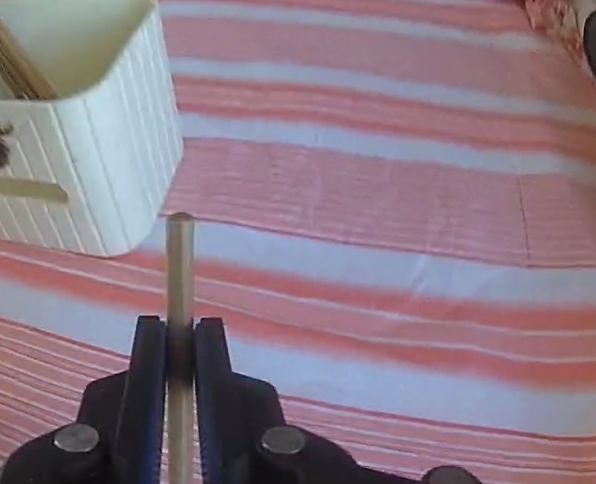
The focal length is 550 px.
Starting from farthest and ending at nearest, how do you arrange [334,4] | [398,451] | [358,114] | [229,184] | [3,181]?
[334,4], [358,114], [229,184], [3,181], [398,451]

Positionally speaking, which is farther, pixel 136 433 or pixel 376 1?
pixel 376 1

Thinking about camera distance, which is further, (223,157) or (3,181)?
(223,157)

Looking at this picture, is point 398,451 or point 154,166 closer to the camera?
point 398,451

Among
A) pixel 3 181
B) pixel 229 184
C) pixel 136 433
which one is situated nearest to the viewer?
pixel 136 433

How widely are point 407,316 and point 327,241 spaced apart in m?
0.071

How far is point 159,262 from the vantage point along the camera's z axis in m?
0.331

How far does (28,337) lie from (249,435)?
26.2 cm

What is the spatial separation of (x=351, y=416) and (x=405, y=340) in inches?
2.10

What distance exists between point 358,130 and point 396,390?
8.11 inches

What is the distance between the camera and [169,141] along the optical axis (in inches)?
14.18

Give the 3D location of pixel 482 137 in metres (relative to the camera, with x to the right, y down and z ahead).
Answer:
(0.147, -0.077, 0.406)

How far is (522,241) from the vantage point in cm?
33.9

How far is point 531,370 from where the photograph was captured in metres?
0.284

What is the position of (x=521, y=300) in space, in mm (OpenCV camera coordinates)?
(138, 37, 312)

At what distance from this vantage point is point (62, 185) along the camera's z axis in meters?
0.282

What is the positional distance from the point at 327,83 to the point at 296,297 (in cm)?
21.1

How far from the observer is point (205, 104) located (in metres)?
0.432

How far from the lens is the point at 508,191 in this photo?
1.206 feet

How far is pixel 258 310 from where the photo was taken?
311 millimetres

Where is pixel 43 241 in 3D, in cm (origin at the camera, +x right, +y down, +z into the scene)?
(-16.5, 0.2, 32.8)

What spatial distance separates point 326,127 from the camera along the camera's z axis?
41.2cm

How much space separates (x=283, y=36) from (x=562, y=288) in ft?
1.124
